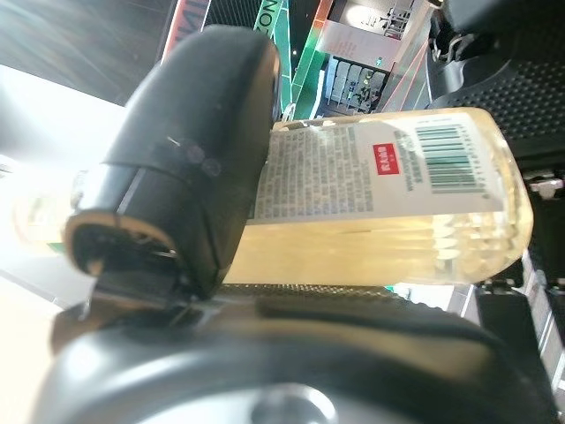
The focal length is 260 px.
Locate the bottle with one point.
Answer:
[397, 203]

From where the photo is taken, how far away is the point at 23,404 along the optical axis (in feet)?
0.622
